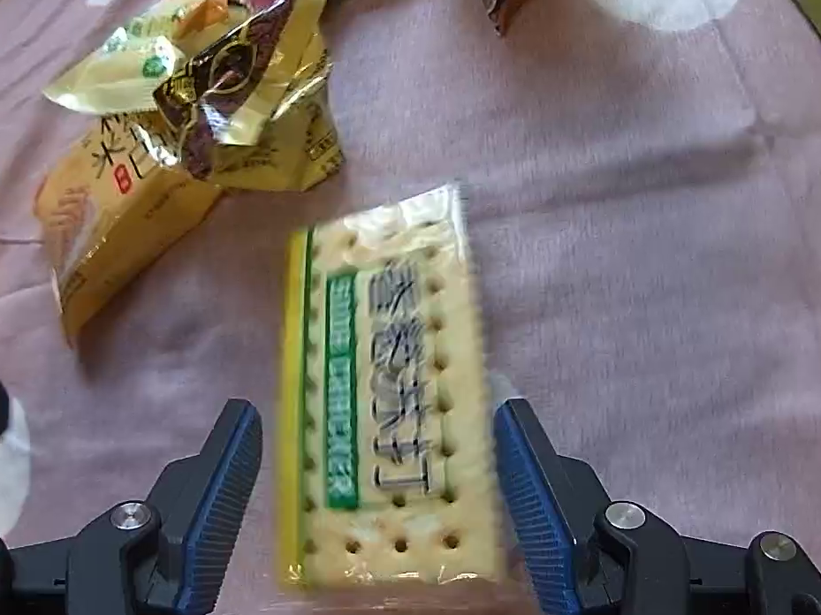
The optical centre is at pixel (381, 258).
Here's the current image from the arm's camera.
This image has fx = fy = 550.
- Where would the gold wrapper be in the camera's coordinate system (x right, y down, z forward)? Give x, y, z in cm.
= (-4.8, -6.2, 15.8)
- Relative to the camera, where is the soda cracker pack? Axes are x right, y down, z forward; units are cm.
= (0.1, 3.0, 12.6)
